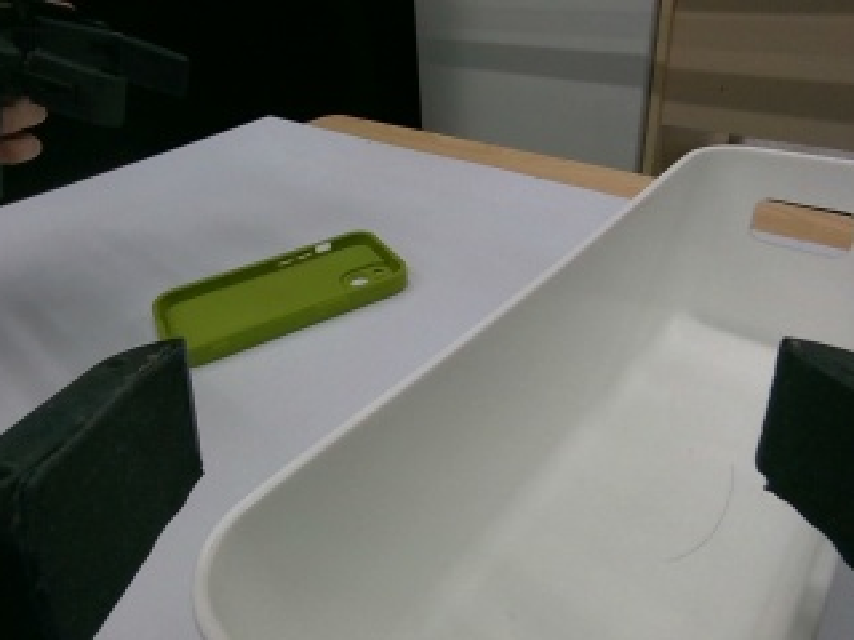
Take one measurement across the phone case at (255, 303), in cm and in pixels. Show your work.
Actual span ~ 15.2 cm
Edge pixels: (162, 334), (397, 256)
Apparent span = sqrt((397 - 162)**2 + (334 - 256)**2) = 248 px
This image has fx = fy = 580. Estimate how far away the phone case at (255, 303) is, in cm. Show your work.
Depth = focal length * actual span / apparent span = 580 * 15.2 / 248 = 35.5 cm
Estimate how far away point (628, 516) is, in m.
0.22
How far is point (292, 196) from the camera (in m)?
0.51
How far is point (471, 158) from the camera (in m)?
0.60
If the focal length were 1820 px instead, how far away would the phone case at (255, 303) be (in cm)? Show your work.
Depth = focal length * actual span / apparent span = 1820 * 15.2 / 248 = 111.5 cm
